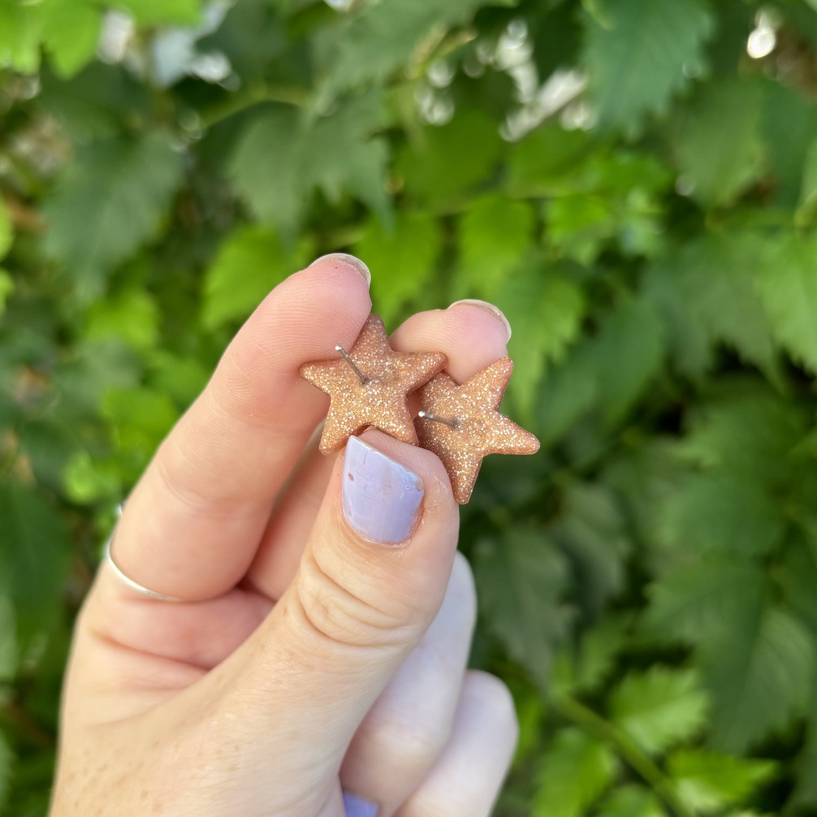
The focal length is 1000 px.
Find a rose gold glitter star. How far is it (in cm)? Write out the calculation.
Location: (376, 387)
Edge pixels: (320, 439), (438, 352)
Apparent size = sqrt((438 - 320)^2 + (439 - 352)^2) = 147 px
Actual size: about 2.0 cm
Depth = focal length * actual size / apparent size = 1000 * 2.0 / 147 = 13.6 cm
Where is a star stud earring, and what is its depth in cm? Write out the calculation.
Location: (469, 424)
Edge pixels: (461, 504), (477, 374)
Apparent size = sqrt((477 - 461)^2 + (504 - 374)^2) = 131 px
Actual size: about 1.8 cm
Depth = focal length * actual size / apparent size = 1000 * 1.8 / 131 = 13.7 cm
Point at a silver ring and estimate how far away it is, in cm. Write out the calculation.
Location: (128, 578)
Edge pixels: (106, 541), (158, 600)
Apparent size = sqrt((158 - 106)^2 + (600 - 541)^2) = 79 px
Actual size: about 1.4 cm
Depth = focal length * actual size / apparent size = 1000 * 1.4 / 79 = 17.7 cm
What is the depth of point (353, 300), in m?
0.137
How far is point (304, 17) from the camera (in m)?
0.229
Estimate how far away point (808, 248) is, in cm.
18.8
